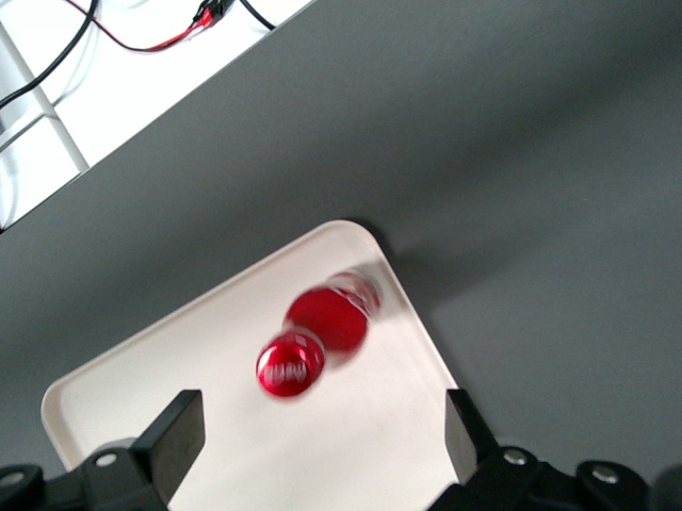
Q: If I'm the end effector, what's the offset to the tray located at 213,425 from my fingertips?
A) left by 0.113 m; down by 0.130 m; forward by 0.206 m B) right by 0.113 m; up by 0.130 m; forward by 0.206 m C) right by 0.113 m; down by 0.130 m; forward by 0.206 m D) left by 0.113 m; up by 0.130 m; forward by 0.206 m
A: A)
